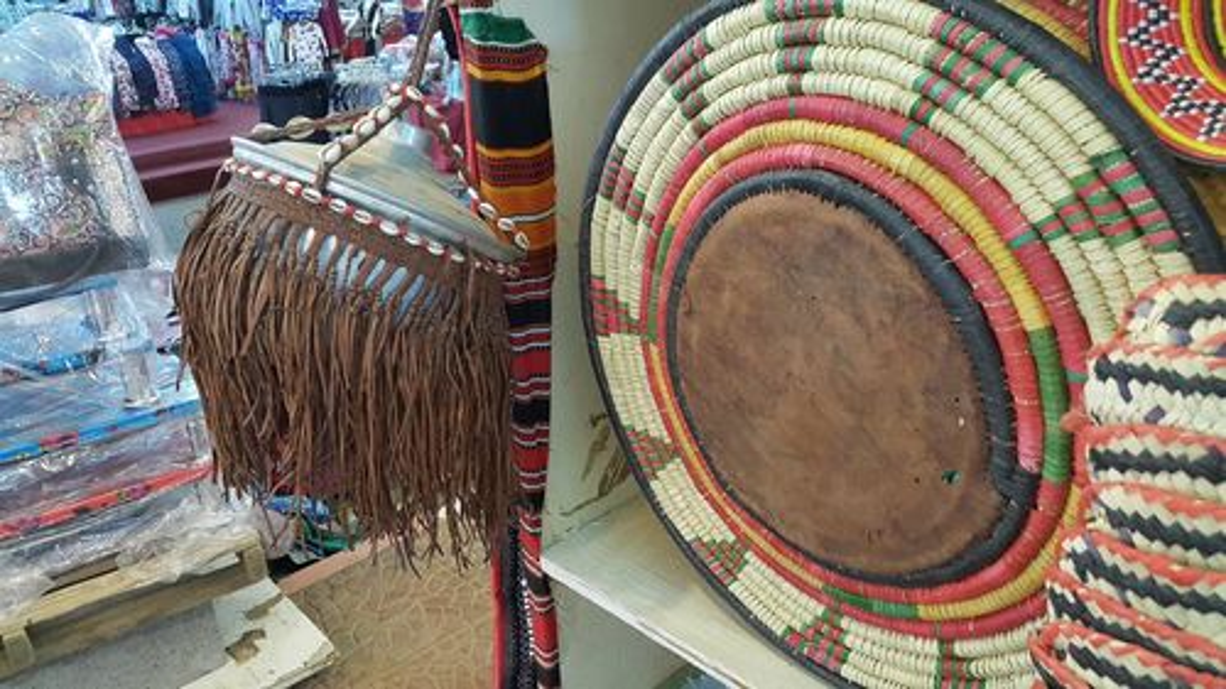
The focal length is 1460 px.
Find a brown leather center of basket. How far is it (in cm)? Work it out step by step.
Location: (834, 388)
Edge pixels: (731, 212), (937, 565)
Apparent size = √((937 − 731)² + (565 − 212)²) = 409 px
Real size ≈ 27.7 cm
Distance from the camera = focal length × real size / apparent size = 1460 × 27.7 / 409 = 98.9 cm
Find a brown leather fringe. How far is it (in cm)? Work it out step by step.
Location: (349, 369)
Edge pixels: (202, 221), (501, 521)
Apparent size = √((501 − 202)² + (521 − 221)²) = 424 px
Real size ≈ 30.3 cm
Distance from the camera = focal length × real size / apparent size = 1460 × 30.3 / 424 = 104.3 cm
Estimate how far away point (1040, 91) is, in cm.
91.4
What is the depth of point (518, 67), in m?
1.053
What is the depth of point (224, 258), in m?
1.056
